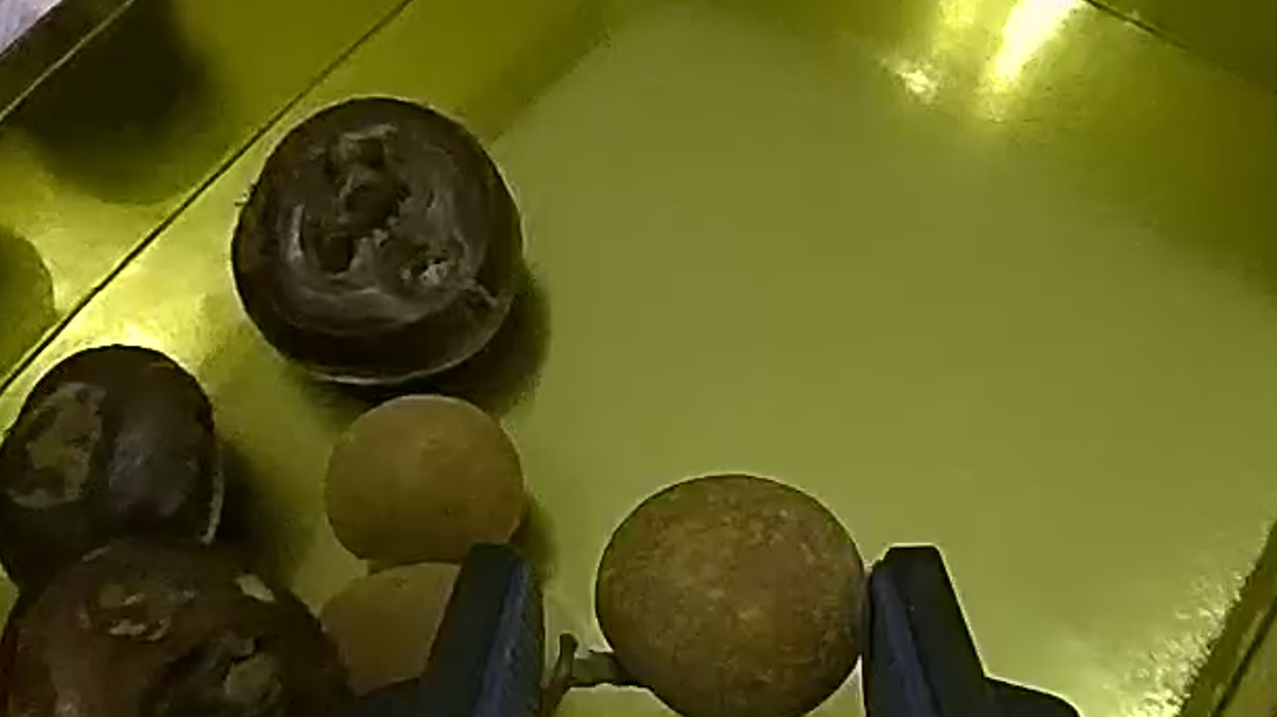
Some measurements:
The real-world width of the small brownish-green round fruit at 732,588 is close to 25 mm.
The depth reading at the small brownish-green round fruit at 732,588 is 111 mm.
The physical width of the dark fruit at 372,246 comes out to 40 mm.
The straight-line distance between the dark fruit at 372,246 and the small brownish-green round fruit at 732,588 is 82 mm.
